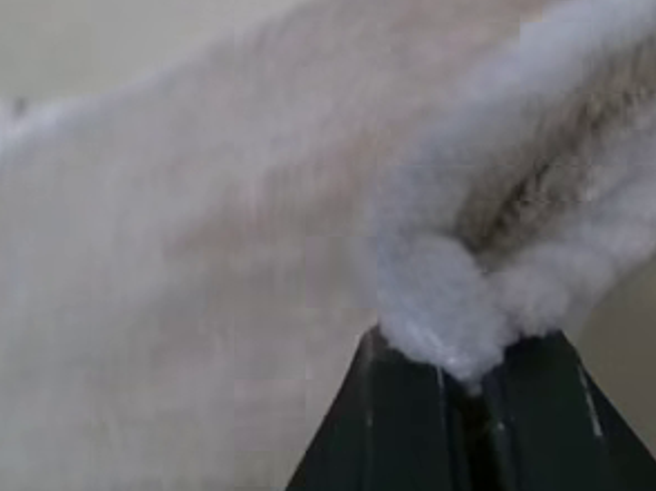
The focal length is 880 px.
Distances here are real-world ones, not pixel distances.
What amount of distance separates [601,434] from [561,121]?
0.139ft

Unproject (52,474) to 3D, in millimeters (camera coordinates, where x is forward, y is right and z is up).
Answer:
(168, -52, -43)

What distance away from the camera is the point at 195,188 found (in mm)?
180

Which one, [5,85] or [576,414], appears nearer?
[576,414]

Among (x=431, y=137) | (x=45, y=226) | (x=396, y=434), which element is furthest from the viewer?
(x=45, y=226)

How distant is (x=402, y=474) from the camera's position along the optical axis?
0.067m

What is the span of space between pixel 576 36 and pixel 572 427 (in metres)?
0.052

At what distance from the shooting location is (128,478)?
152 mm

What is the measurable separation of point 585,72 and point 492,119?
0.013m

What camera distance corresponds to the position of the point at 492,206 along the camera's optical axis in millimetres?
93

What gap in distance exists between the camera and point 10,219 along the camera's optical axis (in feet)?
0.755

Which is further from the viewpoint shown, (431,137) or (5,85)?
(5,85)

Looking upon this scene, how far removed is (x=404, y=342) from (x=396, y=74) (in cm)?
8.2

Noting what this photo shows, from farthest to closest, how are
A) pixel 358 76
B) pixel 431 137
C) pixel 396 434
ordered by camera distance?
pixel 358 76
pixel 431 137
pixel 396 434

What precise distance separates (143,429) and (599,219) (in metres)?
0.093

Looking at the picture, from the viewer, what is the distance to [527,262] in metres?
0.091

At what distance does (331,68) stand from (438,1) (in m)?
0.024

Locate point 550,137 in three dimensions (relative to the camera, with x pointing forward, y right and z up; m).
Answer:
(0.099, 0.025, 0.012)

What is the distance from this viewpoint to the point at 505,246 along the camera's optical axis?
93 millimetres

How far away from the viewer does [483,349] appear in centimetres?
7.6

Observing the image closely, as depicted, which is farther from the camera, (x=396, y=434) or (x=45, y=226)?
(x=45, y=226)

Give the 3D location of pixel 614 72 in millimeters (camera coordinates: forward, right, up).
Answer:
(101, 33, 20)

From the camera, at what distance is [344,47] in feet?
0.550
